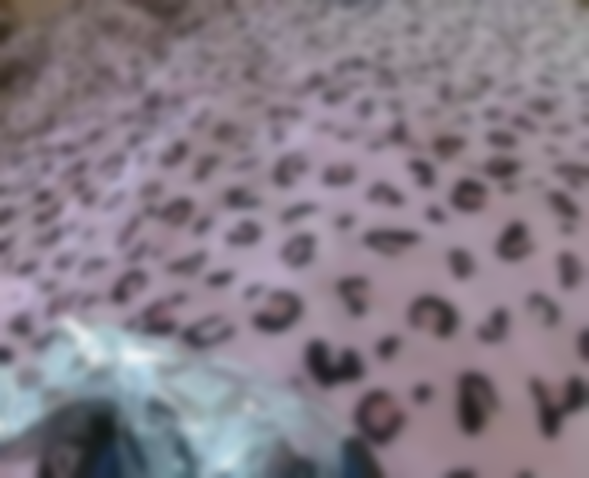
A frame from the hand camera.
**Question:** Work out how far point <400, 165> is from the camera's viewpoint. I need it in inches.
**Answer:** About 16.9 inches.

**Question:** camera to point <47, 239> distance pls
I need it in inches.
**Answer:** About 19.6 inches.

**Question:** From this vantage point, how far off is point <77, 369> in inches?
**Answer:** About 4.4 inches.

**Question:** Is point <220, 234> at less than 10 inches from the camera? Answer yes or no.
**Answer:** No.

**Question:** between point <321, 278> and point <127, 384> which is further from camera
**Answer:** Point <321, 278>.

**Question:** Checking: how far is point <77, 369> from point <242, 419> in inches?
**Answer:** About 1.9 inches.

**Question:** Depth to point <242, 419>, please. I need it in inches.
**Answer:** About 3.8 inches.

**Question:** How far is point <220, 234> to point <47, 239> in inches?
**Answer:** About 8.9 inches.

